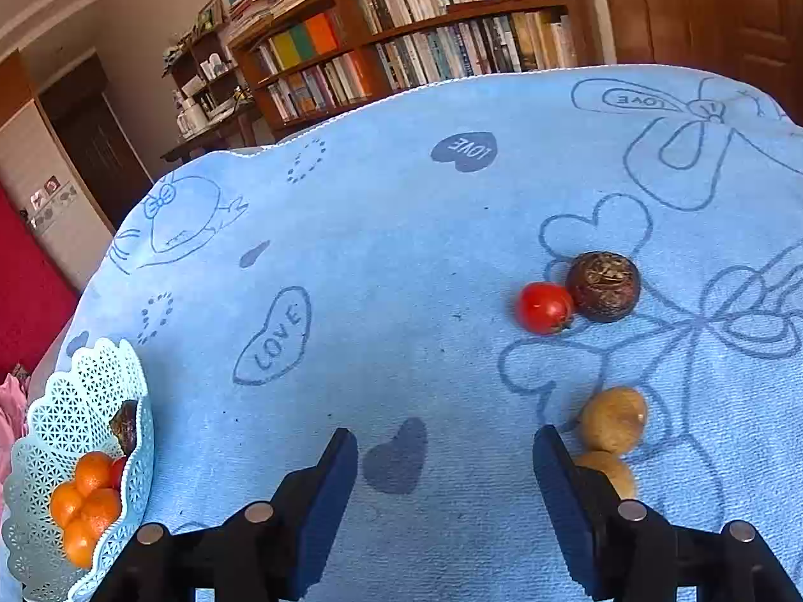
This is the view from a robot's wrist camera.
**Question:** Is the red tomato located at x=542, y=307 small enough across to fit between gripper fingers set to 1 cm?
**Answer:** No.

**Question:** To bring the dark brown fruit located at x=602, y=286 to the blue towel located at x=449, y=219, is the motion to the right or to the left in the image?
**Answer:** left

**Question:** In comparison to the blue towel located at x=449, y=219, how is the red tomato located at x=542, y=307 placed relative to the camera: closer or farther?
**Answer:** closer

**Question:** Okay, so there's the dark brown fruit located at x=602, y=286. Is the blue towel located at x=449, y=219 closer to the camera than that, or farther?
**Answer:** farther

